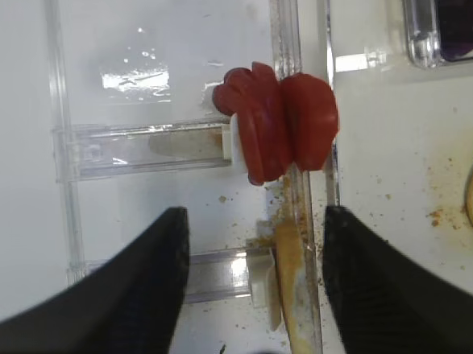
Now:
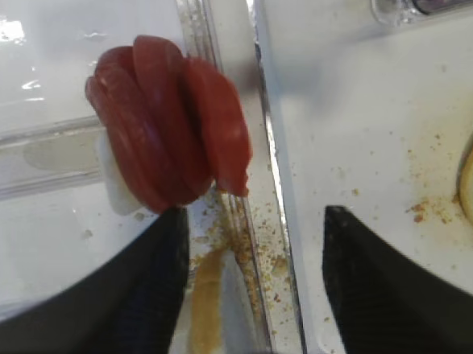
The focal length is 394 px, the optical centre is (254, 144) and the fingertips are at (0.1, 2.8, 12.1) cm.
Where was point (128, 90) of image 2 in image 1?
[255, 89]
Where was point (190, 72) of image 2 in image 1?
[291, 84]
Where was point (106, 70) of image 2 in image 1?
[238, 77]
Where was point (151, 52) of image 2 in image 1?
[264, 71]
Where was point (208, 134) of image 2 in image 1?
[305, 124]
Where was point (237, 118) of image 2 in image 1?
[332, 107]
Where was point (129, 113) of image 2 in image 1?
[257, 103]
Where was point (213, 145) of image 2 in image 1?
[309, 130]
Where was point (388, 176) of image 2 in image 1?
[413, 186]
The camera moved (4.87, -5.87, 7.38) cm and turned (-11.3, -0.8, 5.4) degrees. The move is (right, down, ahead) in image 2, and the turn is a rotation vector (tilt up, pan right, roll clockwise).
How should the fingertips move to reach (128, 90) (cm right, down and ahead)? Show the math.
Match in image 1: (255, 89)
Lens distortion: small
With the camera's turn undone = (255, 89) rotated by (11.3, 0.8, -5.4) degrees = (251, 6)
Disparity in x = 251 − 128 = 123 px
Pixels from centre = 251 − 254 = -3 px
Depth = (focal length × move right − pixels from centre × move ahead) / disparity = (394 × 4.87 − (-3) × 7.38) / 123 = (1918.78 − (-22.14)) / 123 = 1940.92 / 123 = 15.8 cm
Right of the camera = (x − centre x) × depth / focal length = (128 − 254) × 15.8 / 394 = -5.1 cm
Down from the camera = (y − centre y) × depth / focal length = (90 − 144) × 15.8 / 394 = -2.2 cm
From the fingertips = (right, down, depth) − fingertips = (-5.1, -2.2, 15.8) − (0.1, 2.8, 12.1) = (-5.2, -5.0, 3.7) cm
If I closed now, would that point be between the fingertips? no
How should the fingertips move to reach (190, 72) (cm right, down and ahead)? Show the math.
Match in image 1: (291, 84)
Lens distortion: small
With the camera's turn undone = (291, 84) rotated by (11.3, 0.8, -5.4) degrees = (289, -3)
Disparity in x = 289 − 190 = 99 px
Pixels from centre = 289 − 254 = 35 px
Depth = (focal length × move right − pixels from centre × move ahead) / disparity = (394 × 4.87 − 35 × 7.38) / 99 = (1918.78 − 258.3) / 99 = 1660.48 / 99 = 16.8 cm
Right of the camera = (x − centre x) × depth / focal length = (190 − 254) × 16.8 / 394 = -2.7 cm
Down from the camera = (y − centre y) × depth / focal length = (72 − 144) × 16.8 / 394 = -3.1 cm
From the fingertips = (right, down, depth) − fingertips = (-2.7, -3.1, 16.8) − (0.1, 2.8, 12.1) = (-2.8, -5.9, 4.7) cm
If I closed now, would that point be between the fingertips? no
